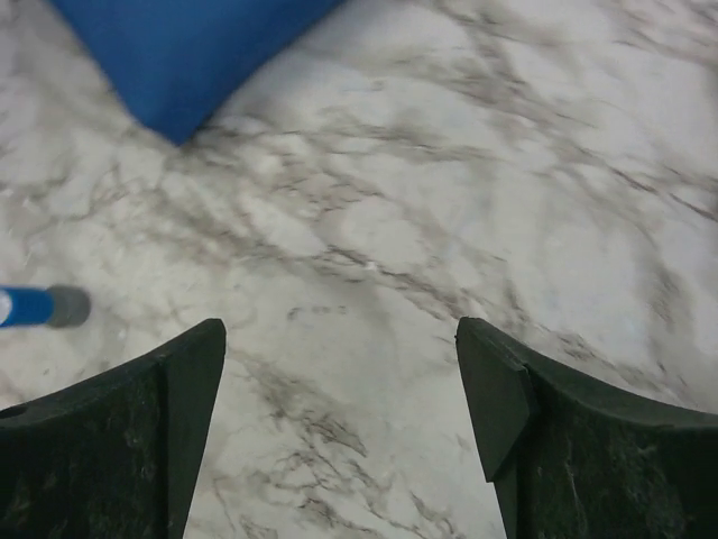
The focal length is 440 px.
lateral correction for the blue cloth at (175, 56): left by 0.11 m
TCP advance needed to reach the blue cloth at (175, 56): 0.20 m
